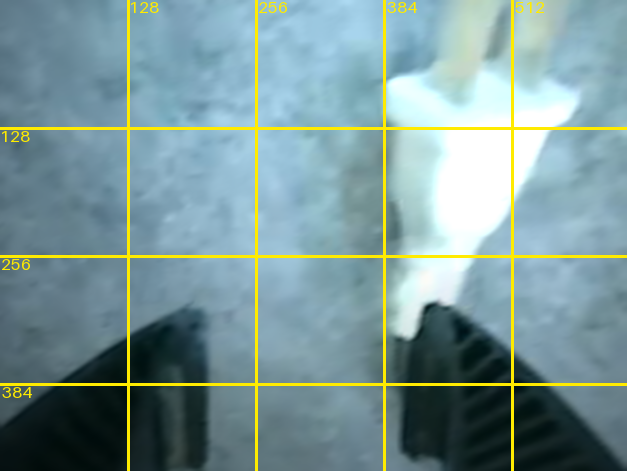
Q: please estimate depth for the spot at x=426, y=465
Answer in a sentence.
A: I'd say 16.4 cm.
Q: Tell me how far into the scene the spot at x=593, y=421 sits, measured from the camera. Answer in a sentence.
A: It's roughly 15.9 cm from the lens.
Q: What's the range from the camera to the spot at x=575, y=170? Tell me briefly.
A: Depth: 13.9 cm.
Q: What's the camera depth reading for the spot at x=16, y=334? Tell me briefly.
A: Close to 15.0 cm.
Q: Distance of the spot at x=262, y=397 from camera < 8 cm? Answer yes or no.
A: No.
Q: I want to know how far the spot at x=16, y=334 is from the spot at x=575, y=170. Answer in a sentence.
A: My estimate is 8.6 cm.
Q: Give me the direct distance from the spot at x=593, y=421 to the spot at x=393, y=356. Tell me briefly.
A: About 3.4 cm.
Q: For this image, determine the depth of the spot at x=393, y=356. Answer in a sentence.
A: I'd estimate 15.3 cm.
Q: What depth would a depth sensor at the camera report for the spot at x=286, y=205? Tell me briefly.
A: Maybe 14.1 cm.
